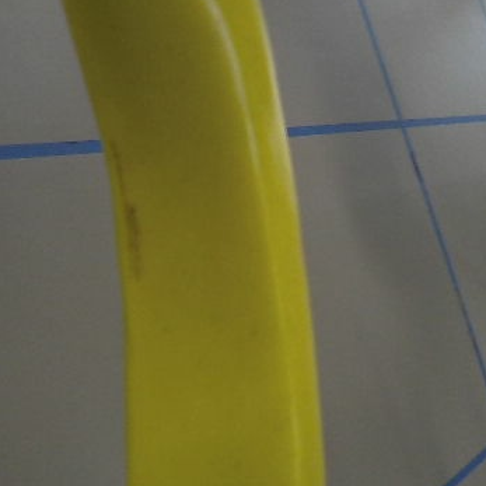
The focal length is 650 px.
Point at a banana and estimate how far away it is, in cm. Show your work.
Pixel: (226, 460)
Endpoints: (123, 282), (302, 260)
Apparent span = √((302 − 123)² + (282 − 260)²) = 180 px
Real span ≈ 3.6 cm
Depth = focal length × real span / apparent span = 650 × 3.6 / 180 = 13.0 cm
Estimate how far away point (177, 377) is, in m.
0.127
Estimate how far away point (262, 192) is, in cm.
12.1
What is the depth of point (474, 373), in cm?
76.8
